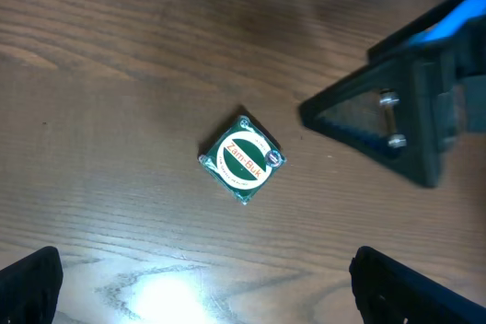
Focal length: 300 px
3 inches: is the teal packet located at (244, 158) wider than that? (yes/no)
Answer:
no
